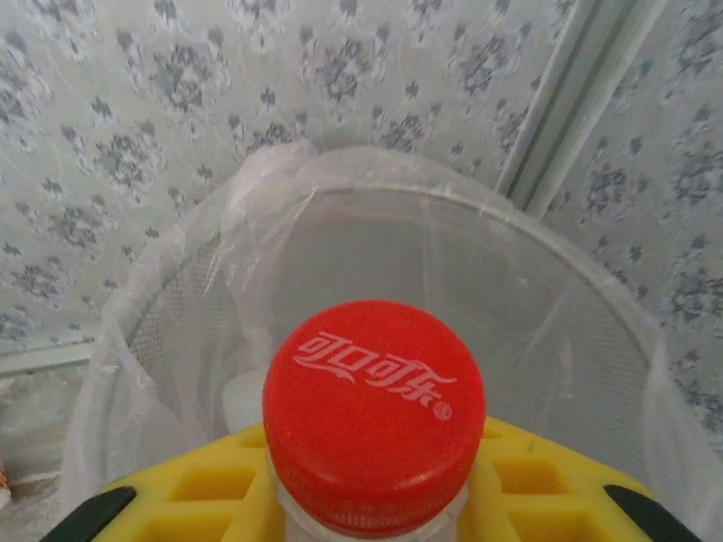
<question>Check whether the red-capped Coca-Cola bottle seen at (373, 412) lies at a greater depth than the translucent bag-lined round bin seen at (171, 328). Answer yes or no.</question>
<answer>no</answer>
<question>What is the range offset of the point at (541, 403) behind the point at (665, 368)? No need to be exact. Write numbers in words.</question>
<answer>seven centimetres</answer>
<question>How far off is the translucent bag-lined round bin seen at (171, 328) from the red-capped Coca-Cola bottle seen at (373, 412)? No need to be exact. Write numbers in words.</question>
<answer>eighteen centimetres</answer>
<question>For the point at (512, 69) and the point at (586, 296), whose distance to the camera is larger?</question>
<answer>the point at (512, 69)</answer>
<question>Relative to the camera, is the point at (660, 276) farther off than the point at (697, 104)? Answer yes or no.</question>
<answer>yes</answer>
<question>how far apart the point at (660, 276) and the point at (697, 104)
No need to be exact. Write numbers in words.</question>
<answer>thirteen centimetres</answer>
